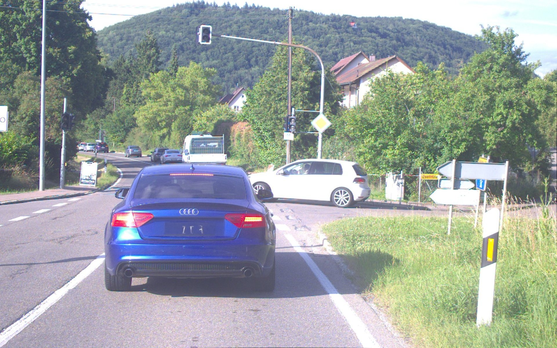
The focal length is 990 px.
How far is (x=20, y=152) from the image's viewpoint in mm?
46760

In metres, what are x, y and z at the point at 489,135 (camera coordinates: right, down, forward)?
(7.55, -1.24, 35.29)

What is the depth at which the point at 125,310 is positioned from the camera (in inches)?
378

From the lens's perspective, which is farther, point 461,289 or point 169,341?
point 461,289

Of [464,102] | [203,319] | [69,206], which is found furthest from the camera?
[464,102]

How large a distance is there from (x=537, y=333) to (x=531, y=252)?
213 inches

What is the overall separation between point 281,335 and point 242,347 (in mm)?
710

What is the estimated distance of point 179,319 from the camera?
917cm

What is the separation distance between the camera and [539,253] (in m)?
12.5

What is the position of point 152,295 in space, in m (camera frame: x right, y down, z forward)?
(-1.30, 1.30, 10.44)

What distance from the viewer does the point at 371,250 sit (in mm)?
15744

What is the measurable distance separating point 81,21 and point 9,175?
41.5m

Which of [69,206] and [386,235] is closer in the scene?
[386,235]

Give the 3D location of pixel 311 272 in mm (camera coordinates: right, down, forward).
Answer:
(452, 1319, 12923)

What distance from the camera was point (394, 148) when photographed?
36.1 metres

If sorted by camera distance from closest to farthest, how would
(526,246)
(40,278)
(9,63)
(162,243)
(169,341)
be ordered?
(169,341), (162,243), (40,278), (526,246), (9,63)

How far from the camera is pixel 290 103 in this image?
2392 inches

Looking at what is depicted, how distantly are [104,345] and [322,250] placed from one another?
8550 mm

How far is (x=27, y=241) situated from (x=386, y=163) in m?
22.1

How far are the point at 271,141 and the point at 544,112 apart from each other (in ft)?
102

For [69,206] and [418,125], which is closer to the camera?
[69,206]

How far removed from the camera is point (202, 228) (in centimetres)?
986

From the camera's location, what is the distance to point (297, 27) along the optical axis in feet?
195
